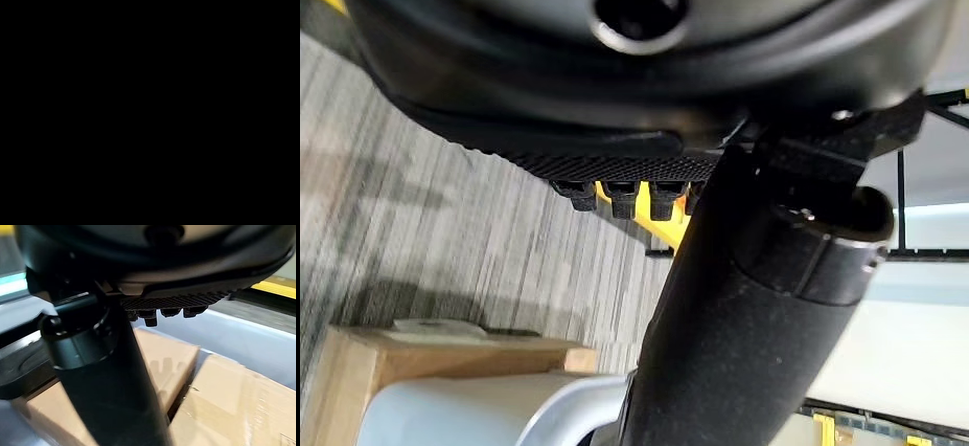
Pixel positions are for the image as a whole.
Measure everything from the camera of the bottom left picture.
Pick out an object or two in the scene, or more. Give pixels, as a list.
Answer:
- cardboard boxes (242, 422)

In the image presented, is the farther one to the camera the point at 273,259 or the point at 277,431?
the point at 277,431

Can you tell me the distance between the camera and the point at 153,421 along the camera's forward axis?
6.4 centimetres

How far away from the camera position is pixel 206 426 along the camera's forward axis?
0.640 ft

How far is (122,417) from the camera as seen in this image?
0.200ft

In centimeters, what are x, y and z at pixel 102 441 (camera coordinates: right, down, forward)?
(-1.8, 4.2, 6.4)

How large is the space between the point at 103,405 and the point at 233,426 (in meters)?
0.201

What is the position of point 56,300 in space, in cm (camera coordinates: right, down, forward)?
(-3.0, -1.1, 5.8)

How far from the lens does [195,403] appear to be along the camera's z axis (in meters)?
0.217

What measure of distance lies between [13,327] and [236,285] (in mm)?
365

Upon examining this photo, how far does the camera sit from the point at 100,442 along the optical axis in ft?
0.211

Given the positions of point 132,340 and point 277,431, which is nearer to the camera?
point 132,340

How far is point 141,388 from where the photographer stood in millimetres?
61

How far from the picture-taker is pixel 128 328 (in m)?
0.065

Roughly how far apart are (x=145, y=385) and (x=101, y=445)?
0.099 ft

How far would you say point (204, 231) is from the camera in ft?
0.145

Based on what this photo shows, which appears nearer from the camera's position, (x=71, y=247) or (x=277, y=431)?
(x=71, y=247)
